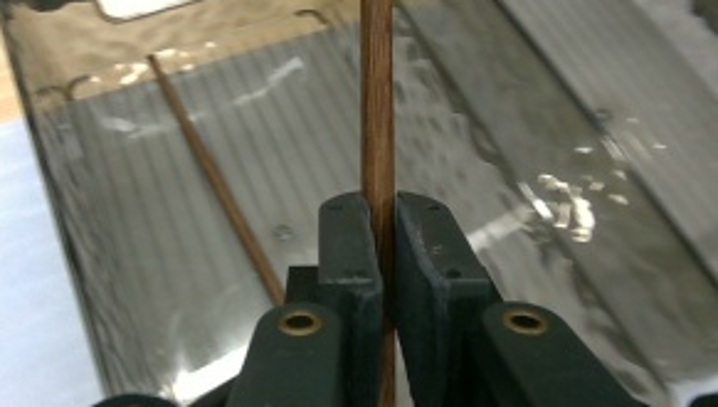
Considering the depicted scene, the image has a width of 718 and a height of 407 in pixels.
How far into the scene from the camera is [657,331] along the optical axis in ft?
0.716

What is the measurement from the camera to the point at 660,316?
0.213 meters

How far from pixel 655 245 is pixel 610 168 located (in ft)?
0.106

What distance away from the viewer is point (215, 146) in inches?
10.62

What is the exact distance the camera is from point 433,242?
8.4cm

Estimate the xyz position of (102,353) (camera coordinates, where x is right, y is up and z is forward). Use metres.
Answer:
(-0.076, -0.045, 0.156)

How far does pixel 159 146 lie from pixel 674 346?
0.803ft

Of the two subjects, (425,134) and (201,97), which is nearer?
(425,134)

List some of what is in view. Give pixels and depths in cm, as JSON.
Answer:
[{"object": "brown chopstick", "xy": [378, 53], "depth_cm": 8.9}]

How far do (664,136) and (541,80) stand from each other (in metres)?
0.124

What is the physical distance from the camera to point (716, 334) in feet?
0.630

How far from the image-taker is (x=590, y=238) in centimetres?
23.3

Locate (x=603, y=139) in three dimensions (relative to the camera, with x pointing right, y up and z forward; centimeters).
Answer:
(9.3, 2.5, 20.8)

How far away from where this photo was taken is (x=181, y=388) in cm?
22.0

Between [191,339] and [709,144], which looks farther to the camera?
[709,144]

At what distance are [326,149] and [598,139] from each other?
0.127 metres

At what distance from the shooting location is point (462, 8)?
0.256m

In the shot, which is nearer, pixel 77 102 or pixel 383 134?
pixel 383 134
